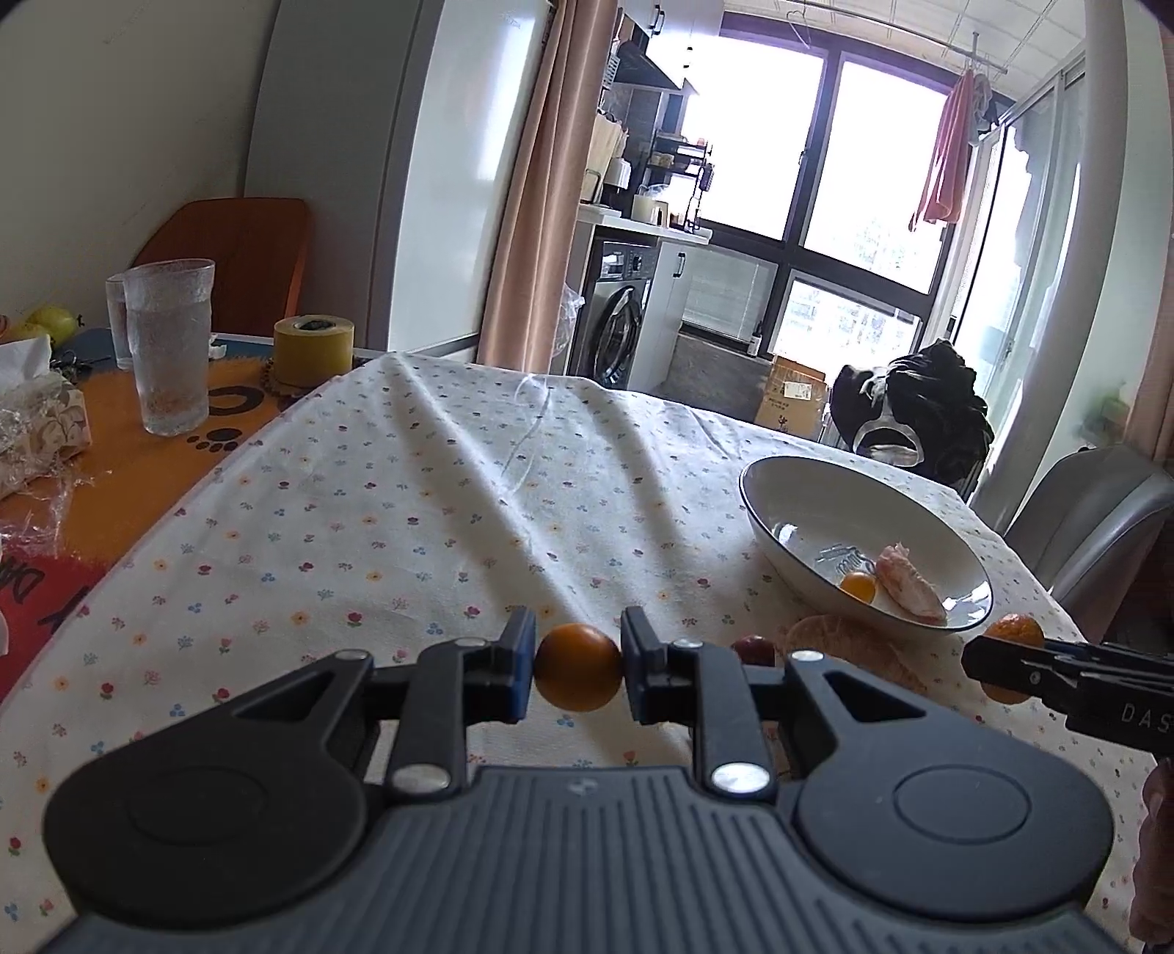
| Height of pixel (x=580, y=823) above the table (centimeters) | 12.8 |
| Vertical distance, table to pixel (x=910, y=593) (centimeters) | 1.8 |
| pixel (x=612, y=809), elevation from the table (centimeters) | 12.9 |
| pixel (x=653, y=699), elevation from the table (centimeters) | 10.7 |
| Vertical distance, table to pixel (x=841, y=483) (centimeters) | 2.9 |
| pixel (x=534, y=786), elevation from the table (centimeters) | 12.6 |
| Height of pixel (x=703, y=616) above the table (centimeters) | 0.0 |
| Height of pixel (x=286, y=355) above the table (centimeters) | 2.4 |
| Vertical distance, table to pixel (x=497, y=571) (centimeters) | 0.0 |
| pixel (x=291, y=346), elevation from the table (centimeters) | 3.3 |
